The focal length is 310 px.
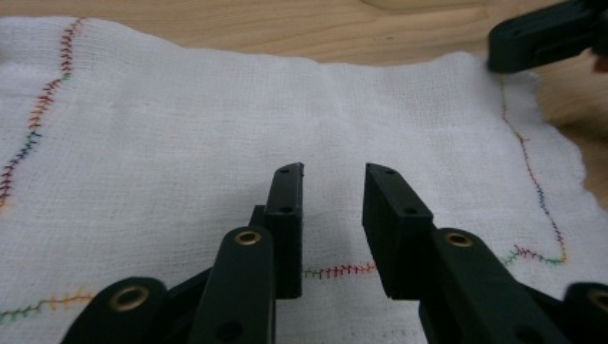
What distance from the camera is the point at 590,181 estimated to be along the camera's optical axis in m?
0.182

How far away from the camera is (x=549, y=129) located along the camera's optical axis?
20.0 cm

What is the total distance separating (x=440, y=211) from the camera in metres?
0.150

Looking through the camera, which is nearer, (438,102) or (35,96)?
(35,96)

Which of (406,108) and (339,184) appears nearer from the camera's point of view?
(339,184)

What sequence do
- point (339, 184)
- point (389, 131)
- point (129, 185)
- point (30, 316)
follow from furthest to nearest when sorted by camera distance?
point (389, 131) → point (339, 184) → point (129, 185) → point (30, 316)

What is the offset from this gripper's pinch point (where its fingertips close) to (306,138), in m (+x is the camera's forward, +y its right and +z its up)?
(0.042, -0.009, 0.019)

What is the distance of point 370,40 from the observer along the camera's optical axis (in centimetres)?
20.7

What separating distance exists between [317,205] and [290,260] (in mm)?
60

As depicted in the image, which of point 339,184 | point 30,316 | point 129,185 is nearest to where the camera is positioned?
point 30,316

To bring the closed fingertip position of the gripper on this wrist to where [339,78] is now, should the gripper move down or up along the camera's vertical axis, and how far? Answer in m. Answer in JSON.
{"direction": "up", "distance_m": 0.056}

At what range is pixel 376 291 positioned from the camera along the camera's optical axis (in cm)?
11.1

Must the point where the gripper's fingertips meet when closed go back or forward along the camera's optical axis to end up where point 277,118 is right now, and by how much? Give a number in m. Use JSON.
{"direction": "forward", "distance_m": 0.044}

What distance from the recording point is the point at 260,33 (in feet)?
0.606

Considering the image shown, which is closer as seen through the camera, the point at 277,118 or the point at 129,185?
the point at 129,185

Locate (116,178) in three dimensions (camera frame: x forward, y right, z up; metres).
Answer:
(0.122, -0.074, -0.002)

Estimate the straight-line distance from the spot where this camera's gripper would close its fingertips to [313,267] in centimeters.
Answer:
3.5

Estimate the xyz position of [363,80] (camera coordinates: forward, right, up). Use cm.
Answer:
(18.3, 3.5, 5.4)

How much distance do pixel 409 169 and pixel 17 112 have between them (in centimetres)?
17.6

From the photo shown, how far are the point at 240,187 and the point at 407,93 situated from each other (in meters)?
0.118

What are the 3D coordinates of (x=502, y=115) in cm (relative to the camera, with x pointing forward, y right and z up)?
(19.2, 12.3, 3.6)

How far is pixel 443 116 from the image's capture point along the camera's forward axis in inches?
7.24

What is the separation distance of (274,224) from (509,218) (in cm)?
13.7

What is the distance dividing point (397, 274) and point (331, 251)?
45mm

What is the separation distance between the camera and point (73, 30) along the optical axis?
15.0 cm

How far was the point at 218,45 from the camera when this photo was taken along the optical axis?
0.173m

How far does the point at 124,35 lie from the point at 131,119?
5.6cm
